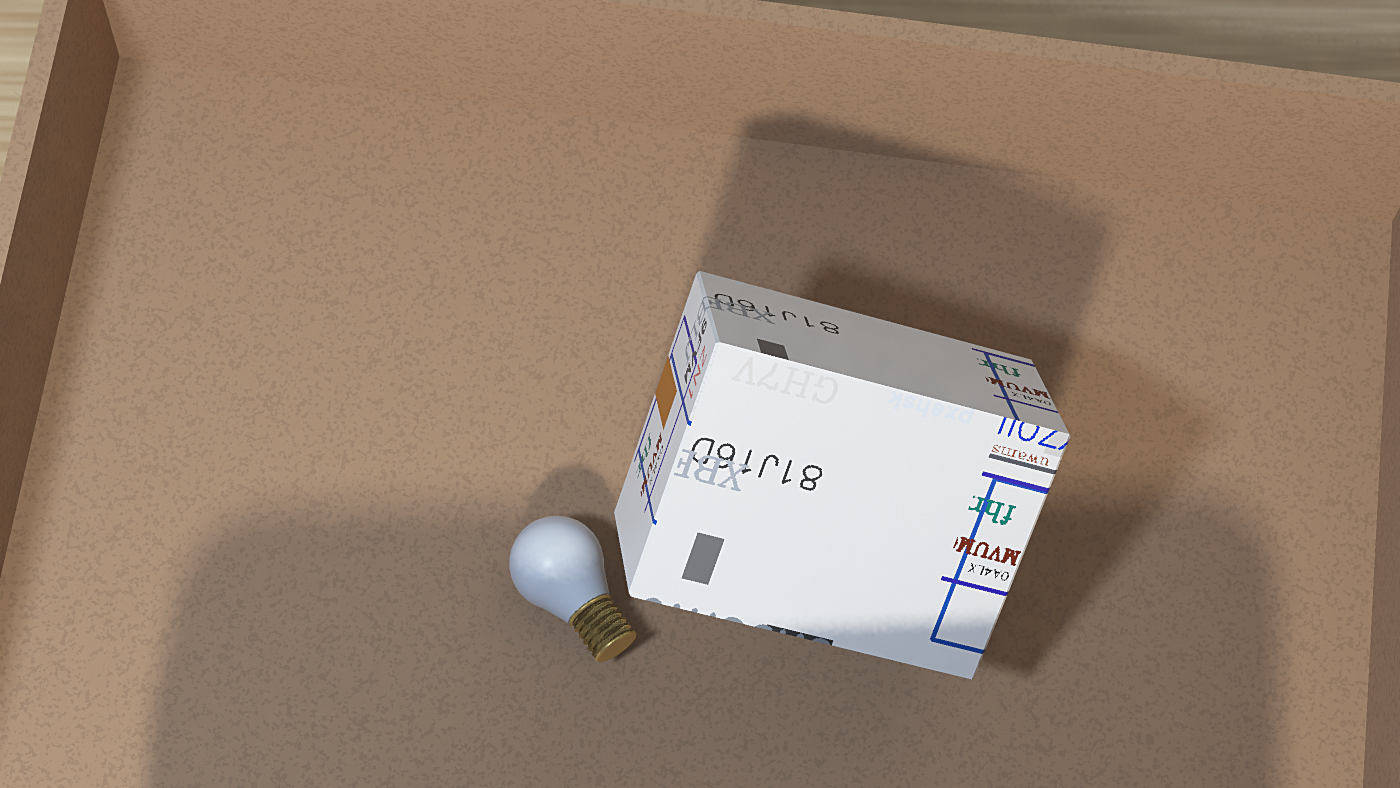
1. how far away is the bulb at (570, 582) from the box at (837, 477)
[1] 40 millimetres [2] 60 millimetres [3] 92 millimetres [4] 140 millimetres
3
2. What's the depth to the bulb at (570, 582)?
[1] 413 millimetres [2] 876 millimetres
2
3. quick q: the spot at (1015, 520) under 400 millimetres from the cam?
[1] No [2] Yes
1
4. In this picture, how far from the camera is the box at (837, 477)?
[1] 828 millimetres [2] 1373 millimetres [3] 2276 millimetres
1
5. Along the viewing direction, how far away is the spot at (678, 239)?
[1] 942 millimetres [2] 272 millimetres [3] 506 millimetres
1
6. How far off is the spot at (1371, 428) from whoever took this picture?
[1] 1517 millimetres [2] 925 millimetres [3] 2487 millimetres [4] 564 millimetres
2
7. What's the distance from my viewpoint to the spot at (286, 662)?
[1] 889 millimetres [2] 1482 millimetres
1
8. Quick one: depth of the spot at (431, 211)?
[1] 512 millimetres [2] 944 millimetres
2
